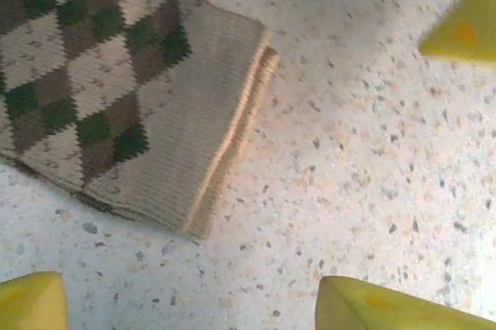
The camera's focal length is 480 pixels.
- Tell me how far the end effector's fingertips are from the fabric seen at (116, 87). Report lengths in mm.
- I'd put it at 94 millimeters.
